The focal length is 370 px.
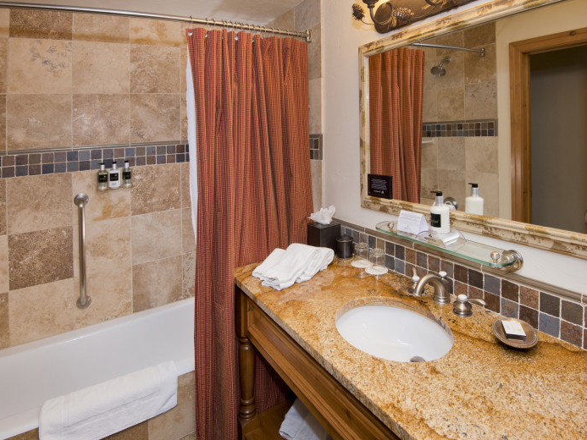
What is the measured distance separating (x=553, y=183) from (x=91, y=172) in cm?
216

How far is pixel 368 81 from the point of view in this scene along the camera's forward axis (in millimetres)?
1632

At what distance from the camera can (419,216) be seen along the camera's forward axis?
133cm

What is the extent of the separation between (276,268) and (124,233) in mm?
1129

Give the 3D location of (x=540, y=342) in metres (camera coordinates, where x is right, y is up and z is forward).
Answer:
(0.71, -0.35, 1.02)

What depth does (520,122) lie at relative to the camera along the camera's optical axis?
1.08 metres

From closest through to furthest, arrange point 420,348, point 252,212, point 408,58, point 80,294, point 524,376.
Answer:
point 524,376 < point 420,348 < point 408,58 < point 252,212 < point 80,294

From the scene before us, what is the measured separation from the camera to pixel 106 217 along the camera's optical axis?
7.10ft

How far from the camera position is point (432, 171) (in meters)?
1.39

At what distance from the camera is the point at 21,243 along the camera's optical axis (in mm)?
1977

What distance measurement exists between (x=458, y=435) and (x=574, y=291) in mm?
570

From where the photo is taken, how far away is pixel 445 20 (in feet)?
4.13

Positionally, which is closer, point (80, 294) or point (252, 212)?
point (252, 212)

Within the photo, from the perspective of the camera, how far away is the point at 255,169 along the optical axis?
1784 mm

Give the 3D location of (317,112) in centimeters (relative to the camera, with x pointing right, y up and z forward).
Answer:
(13, 58, 197)

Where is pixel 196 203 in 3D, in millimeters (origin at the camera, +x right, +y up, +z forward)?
(-437, 75, 1690)

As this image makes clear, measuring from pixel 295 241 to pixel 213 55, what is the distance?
954mm

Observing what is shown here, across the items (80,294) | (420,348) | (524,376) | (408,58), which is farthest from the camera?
(80,294)

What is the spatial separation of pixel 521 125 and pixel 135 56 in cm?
202

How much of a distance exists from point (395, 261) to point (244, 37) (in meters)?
1.20

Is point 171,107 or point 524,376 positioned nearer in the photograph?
point 524,376

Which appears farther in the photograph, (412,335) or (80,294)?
(80,294)

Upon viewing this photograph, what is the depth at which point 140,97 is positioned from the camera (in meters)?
2.18
